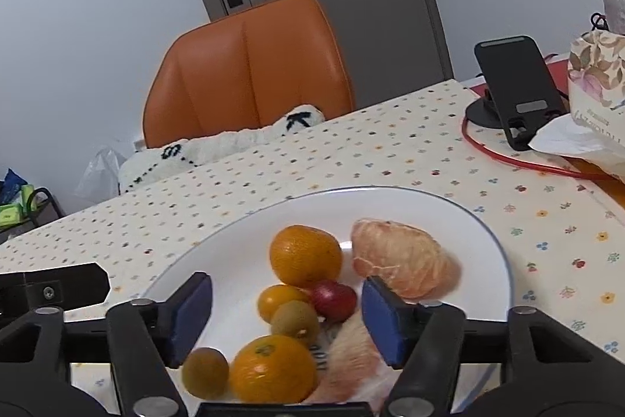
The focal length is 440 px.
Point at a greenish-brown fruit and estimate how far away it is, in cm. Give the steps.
Pixel: (296, 320)
Opposite edges: (274, 312), (319, 328)
Apparent span = sqrt((319 - 274)^2 + (328 - 312)^2) = 48 px
Actual span: about 2.4 cm
Distance = focal length * actual span / apparent span = 440 * 2.4 / 48 = 22.0 cm
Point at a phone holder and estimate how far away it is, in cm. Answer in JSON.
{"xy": [514, 91], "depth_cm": 33.5}
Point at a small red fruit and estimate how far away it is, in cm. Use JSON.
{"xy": [334, 300], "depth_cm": 21.8}
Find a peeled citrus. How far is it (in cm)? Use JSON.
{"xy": [406, 258], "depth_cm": 21.1}
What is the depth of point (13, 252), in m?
0.512
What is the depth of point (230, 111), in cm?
86.1
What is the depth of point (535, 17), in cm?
95.3
